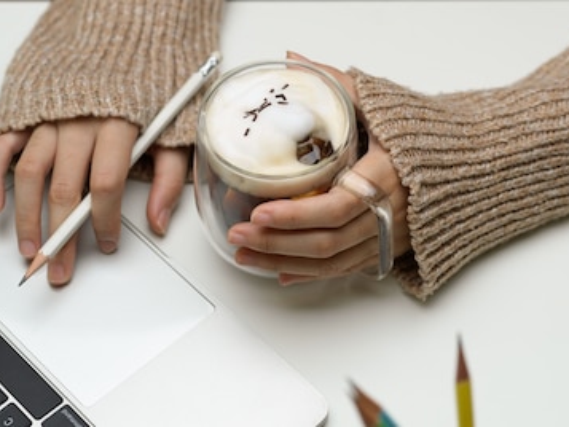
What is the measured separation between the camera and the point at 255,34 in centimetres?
81

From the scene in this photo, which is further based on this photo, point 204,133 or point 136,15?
point 136,15

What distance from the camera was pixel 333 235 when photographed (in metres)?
0.64

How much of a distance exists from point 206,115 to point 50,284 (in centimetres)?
14

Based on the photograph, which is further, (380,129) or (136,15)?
(136,15)

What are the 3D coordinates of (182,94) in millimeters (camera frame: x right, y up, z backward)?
(-62, 73, -719)

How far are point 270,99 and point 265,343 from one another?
14cm

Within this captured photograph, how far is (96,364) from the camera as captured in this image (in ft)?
2.11

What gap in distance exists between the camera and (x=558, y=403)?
0.62 m

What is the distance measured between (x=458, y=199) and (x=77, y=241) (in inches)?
8.9

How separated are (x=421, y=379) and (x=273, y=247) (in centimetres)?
11

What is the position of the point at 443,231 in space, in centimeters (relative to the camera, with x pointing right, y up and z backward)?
(9, -1, -67)

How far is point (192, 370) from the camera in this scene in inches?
25.1

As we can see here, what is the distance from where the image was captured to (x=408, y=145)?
65cm

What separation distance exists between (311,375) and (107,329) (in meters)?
0.12

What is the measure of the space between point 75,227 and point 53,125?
0.26 feet

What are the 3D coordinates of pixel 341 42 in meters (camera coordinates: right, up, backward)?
(0.04, 0.12, -0.79)

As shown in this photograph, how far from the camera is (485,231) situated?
680 millimetres

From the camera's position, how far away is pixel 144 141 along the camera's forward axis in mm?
710

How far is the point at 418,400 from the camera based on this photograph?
24.9 inches
